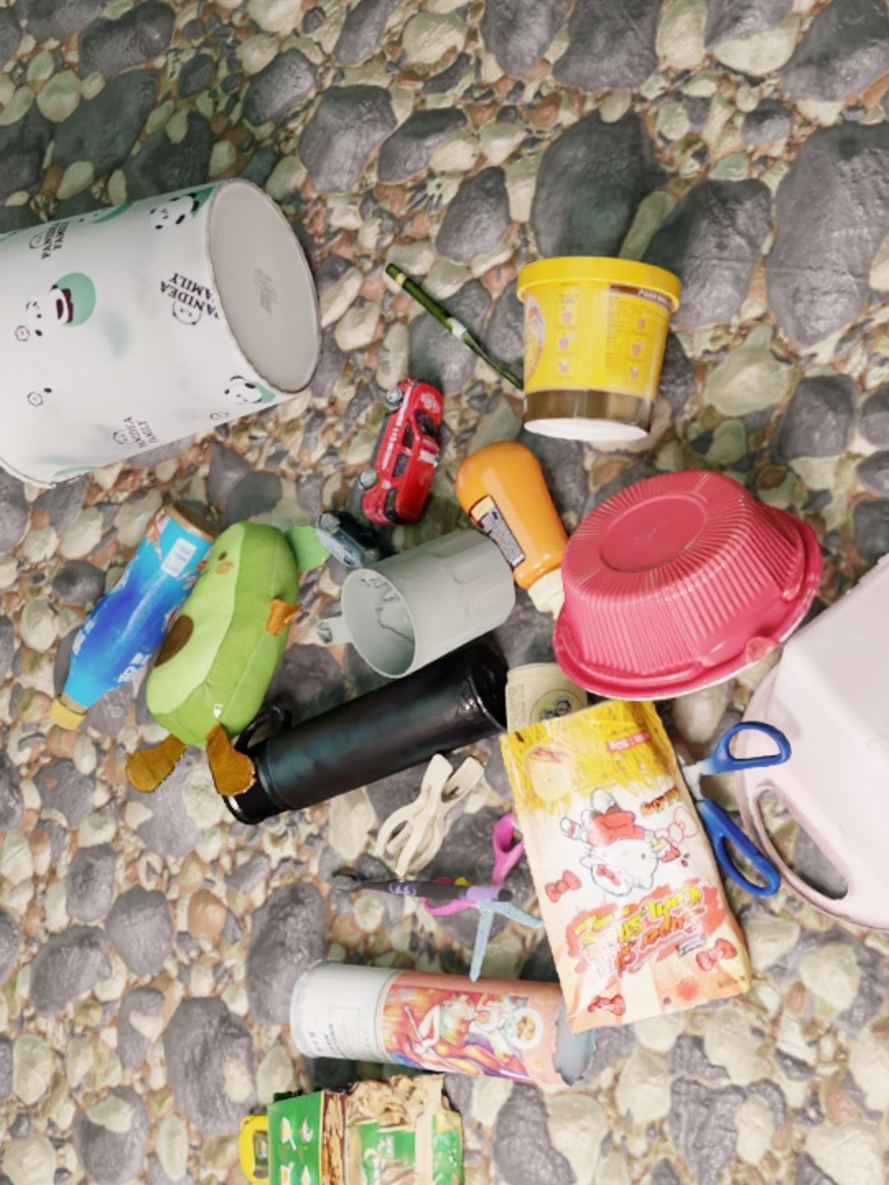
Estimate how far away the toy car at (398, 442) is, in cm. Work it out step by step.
Edge pixels: (428, 382), (379, 526)
True size ≈ 12.2 cm
Size in pixels = sqrt((428 - 379)^2 + (526 - 382)^2) = 152 px
Focal length ≈ 1510 px
Depth = focal length * true size / size in pixels = 1510 * 12.2 / 152 = 121.2 cm
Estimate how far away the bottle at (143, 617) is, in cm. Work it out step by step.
Edge pixels: (201, 514), (61, 725)
True size ≈ 22.0 cm
Size in pixels = sqrt((201 - 61)^2 + (725 - 514)^2) = 253 px
Depth = focal length * true size / size in pixels = 1510 * 22.0 / 253 = 131.3 cm
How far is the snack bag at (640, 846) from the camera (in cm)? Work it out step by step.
Edge pixels: (583, 708), (668, 1013)
True size ≈ 21.1 cm
Size in pixels = sqrt((668 - 583)^2 + (1013 - 708)^2) = 317 px
Depth = focal length * true size / size in pixels = 1510 * 21.1 / 317 = 100.5 cm
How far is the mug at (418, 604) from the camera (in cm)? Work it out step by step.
Edge pixels: (326, 641), (499, 548)
True size ≈ 14.6 cm
Size in pixels = sqrt((499 - 326)^2 + (641 - 548)^2) = 196 px
Depth = focal length * true size / size in pixels = 1510 * 14.6 / 196 = 112.5 cm
